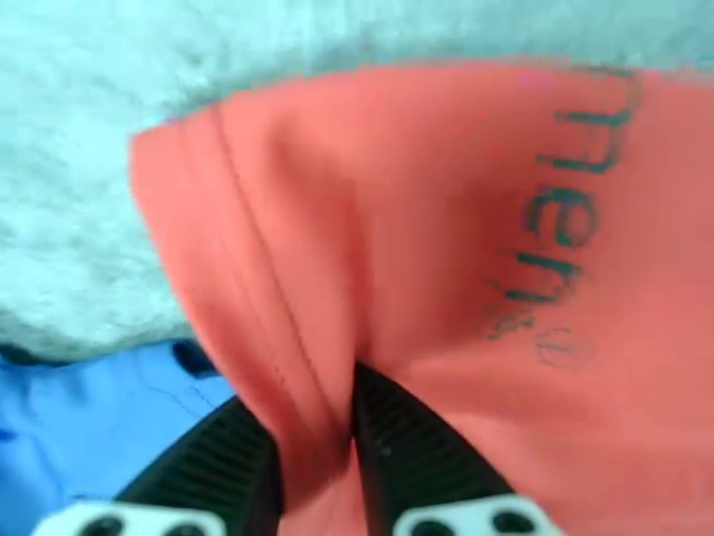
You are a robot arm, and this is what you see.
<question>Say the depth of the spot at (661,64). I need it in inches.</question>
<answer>3.7 in</answer>
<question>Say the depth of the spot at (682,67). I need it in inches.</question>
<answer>3.7 in</answer>
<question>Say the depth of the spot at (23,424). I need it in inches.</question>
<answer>5.5 in</answer>
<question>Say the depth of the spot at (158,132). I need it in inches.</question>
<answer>3.7 in</answer>
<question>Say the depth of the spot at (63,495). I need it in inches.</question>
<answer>6.3 in</answer>
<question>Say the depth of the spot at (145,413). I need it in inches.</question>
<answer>5.6 in</answer>
